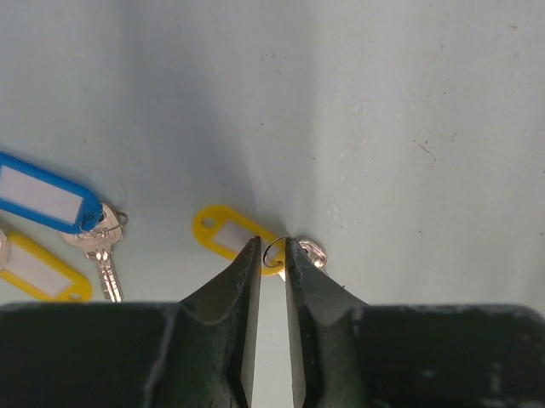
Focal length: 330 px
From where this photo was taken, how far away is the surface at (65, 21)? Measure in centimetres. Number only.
10.9
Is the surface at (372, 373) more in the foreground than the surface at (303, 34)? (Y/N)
Y
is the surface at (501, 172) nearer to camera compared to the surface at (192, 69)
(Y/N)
N
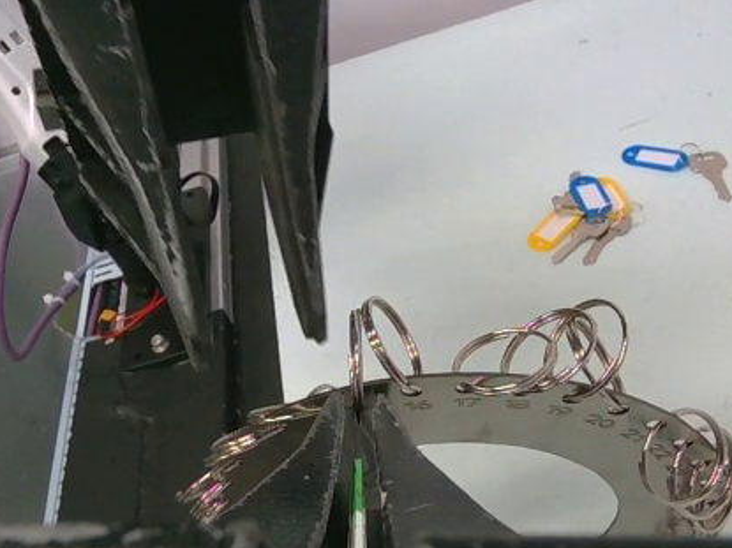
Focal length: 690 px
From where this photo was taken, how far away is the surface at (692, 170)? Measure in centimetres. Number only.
51.5
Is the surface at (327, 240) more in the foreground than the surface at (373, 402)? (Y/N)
N
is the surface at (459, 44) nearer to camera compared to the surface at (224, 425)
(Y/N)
N
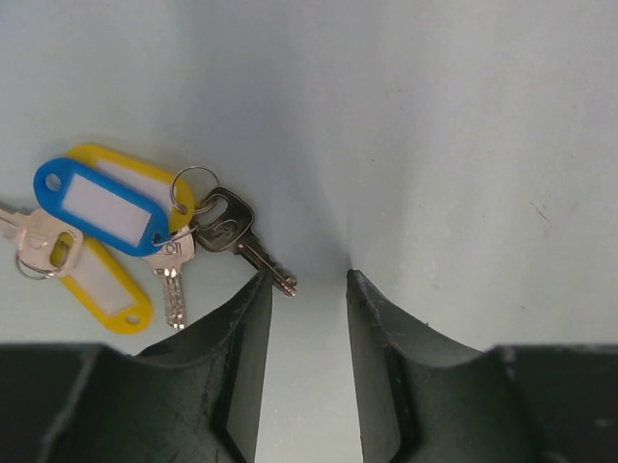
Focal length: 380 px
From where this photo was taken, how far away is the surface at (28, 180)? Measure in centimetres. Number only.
13.4
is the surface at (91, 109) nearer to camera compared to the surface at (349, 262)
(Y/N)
Y
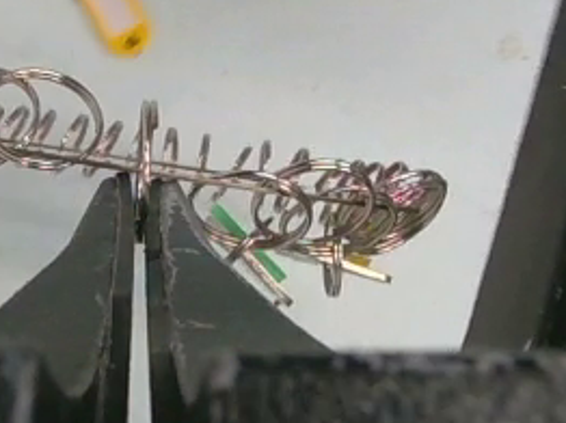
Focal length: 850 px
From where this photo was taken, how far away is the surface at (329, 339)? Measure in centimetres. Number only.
37.3
